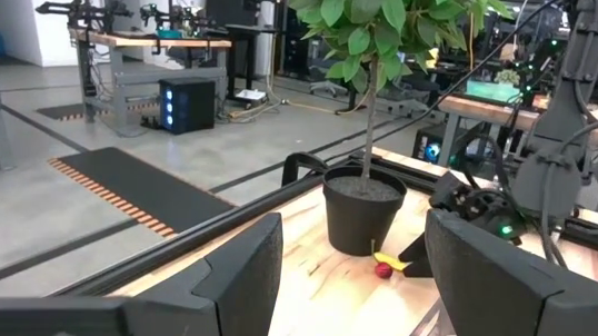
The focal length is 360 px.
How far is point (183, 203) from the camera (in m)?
2.391
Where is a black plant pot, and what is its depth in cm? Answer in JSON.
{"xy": [361, 216], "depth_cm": 48.8}
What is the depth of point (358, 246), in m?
0.518
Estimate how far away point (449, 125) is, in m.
2.187
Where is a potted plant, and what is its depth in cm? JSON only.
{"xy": [384, 6], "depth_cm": 34.6}
